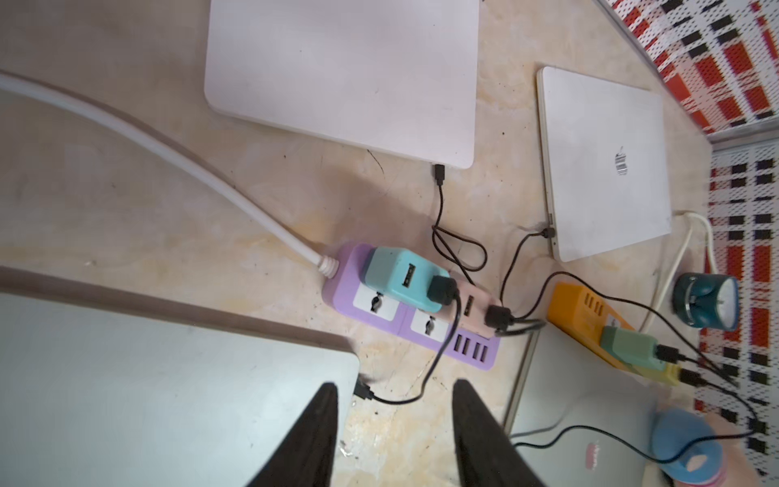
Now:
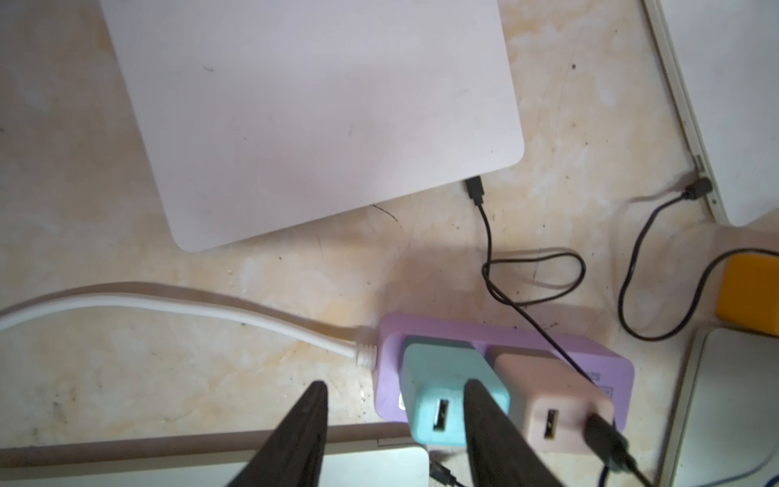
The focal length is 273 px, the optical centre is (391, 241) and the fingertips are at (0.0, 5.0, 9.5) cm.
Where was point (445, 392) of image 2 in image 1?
[414, 259]
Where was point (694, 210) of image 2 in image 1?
[544, 246]
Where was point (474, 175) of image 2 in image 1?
[442, 163]
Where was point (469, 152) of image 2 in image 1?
[443, 146]
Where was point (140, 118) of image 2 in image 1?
out of view
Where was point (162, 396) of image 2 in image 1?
[102, 235]
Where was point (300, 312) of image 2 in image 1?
[283, 209]
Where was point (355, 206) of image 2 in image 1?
[361, 142]
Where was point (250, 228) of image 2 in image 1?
[276, 115]
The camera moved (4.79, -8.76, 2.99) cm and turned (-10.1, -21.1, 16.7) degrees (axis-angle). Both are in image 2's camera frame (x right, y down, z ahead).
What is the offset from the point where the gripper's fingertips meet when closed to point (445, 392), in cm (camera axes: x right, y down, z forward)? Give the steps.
Match in image 1: (414, 259)
Lens distortion: small
Corrected for the turn = (414, 259) rotated by (10.1, 21.1, -16.7) degrees = (520, 186)
Disparity in y = 186 − 392 = -206 px
Pixels from centre = 186 − 241 = -55 px
Depth = (focal length × move down − pixels from centre × move ahead) ÷ disparity = (273 × (-8.76) − (-55) × 2.99) ÷ (-206) = (-2391.48 − (-164.45)) ÷ (-206) = -2227.03 ÷ (-206) = 10.8 cm
Right of the camera ≈ 2.1 cm
Down from the camera ≈ 5.6 cm
From the fingertips = (right, down, depth) − fingertips = (2.1, 5.6, 10.8) − (0.0, 5.0, 9.5) = (2.1, 0.6, 1.3) cm
Is that point where the fingertips would close? maybe
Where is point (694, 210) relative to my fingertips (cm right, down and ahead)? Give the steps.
Match in image 1: (544, 246)
Lens distortion: small
Corrected for the turn = (544, 246) rotated by (10.1, 21.1, -16.7) degrees = (712, 109)
Disparity in y = 109 − 210 = -101 px
Pixels from centre = 109 − 241 = -132 px
Depth = (focal length × move down − pixels from centre × move ahead) ÷ disparity = (273 × (-8.76) − (-132) × 2.99) ÷ (-101) = (-2391.48 − (-394.68)) ÷ (-101) = -1996.8 ÷ (-101) = 19.8 cm
Right of the camera ≈ 22.0 cm
Down from the camera ≈ -2.1 cm
From the fingertips = (right, down, depth) − fingertips = (22.0, -2.1, 19.8) − (0.0, 5.0, 9.5) = (22.0, -7.1, 10.3) cm
Is that point where the fingertips would close? no
